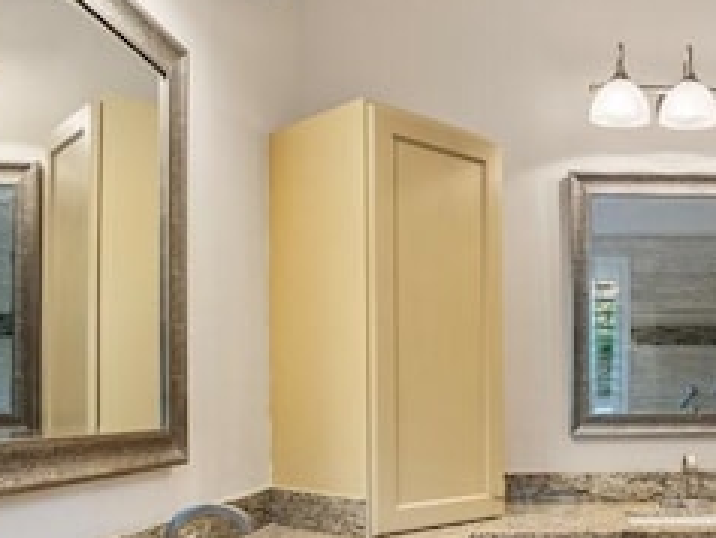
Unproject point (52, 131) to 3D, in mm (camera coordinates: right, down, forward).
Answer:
(-501, -229, 1708)

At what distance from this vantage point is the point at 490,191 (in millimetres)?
2578

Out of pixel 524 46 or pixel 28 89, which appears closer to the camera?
pixel 28 89

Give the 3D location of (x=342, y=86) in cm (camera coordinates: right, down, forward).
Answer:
(-1, -59, 294)

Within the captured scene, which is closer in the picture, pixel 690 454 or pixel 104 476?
pixel 104 476

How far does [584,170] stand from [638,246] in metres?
0.31

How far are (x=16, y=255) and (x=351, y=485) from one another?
3.61 ft

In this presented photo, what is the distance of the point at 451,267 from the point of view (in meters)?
2.47

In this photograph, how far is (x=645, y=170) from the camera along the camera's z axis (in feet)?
8.85

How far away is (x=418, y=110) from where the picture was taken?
2.87 meters

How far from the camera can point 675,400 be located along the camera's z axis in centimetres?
257

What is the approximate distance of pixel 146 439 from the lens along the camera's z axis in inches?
75.7

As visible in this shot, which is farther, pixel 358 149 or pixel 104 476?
pixel 358 149

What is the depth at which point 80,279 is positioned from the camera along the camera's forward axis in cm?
175

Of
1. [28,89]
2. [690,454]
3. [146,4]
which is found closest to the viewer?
[28,89]

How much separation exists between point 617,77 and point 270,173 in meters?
1.10

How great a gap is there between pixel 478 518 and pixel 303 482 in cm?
51

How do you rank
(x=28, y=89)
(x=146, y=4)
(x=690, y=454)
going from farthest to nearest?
(x=690, y=454)
(x=146, y=4)
(x=28, y=89)

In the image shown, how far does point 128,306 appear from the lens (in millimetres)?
1909

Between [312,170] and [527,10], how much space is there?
947 mm

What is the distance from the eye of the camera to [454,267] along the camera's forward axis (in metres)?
2.47

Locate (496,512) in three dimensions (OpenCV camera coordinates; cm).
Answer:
(42, 73, 244)

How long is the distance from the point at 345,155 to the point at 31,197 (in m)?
1.00
